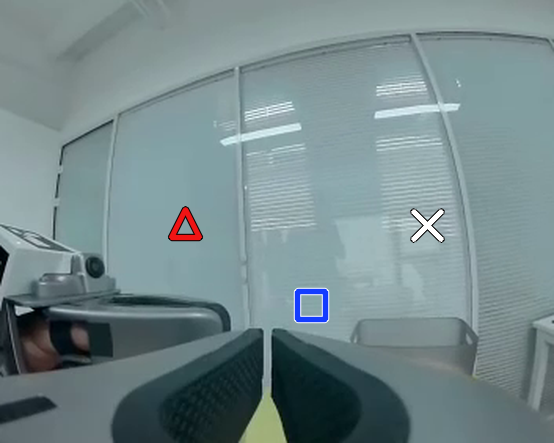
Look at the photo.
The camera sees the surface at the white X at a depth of 39.7 inches.
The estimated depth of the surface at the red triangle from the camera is 52.5 inches.
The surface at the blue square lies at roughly 44.0 inches from the camera.
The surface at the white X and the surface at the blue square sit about 26.1 inches from each other.
